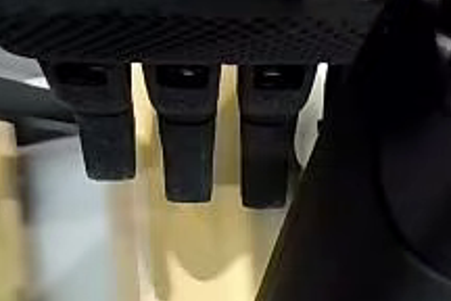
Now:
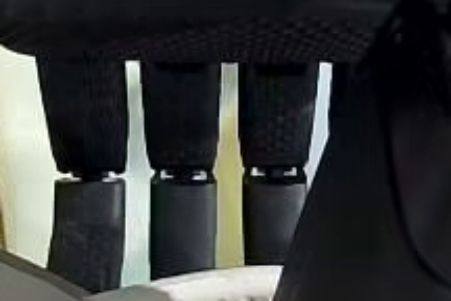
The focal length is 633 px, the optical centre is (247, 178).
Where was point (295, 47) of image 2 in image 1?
on the gripper
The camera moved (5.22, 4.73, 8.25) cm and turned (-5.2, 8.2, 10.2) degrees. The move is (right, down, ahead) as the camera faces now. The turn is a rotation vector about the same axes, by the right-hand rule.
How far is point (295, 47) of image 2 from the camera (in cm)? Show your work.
In image 1: it moves with the camera, so can't triangulate
Depth ≈ 8.2 cm
